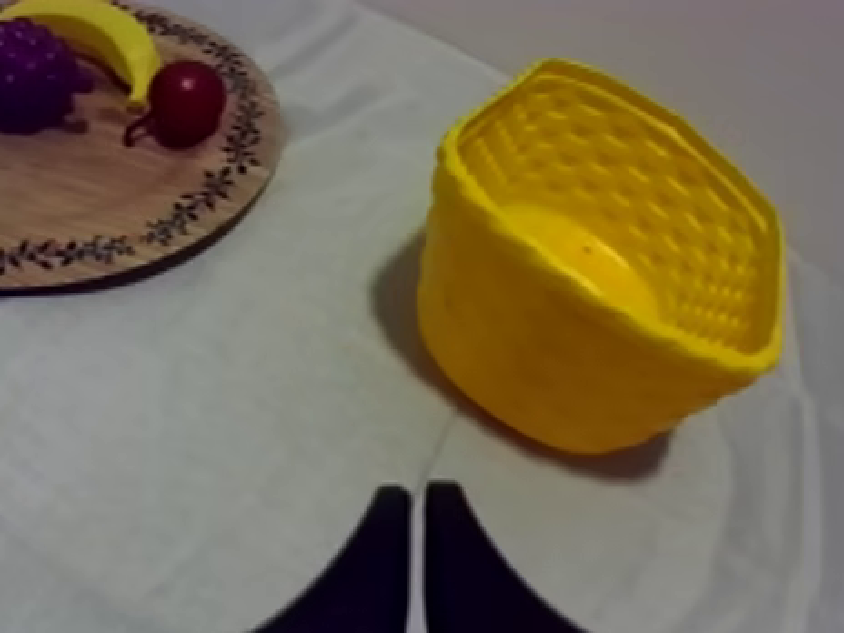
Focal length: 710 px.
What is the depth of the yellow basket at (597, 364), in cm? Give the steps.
Real size: about 16.5 cm
Edges: (449, 130), (718, 399)
Size in the image = sqrt((718 - 449)^2 + (399 - 130)^2) = 380 px
Depth = focal length * real size / size in the image = 710 * 16.5 / 380 = 30.8 cm
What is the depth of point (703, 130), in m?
0.568
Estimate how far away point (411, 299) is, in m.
0.378
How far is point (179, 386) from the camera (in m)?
0.290
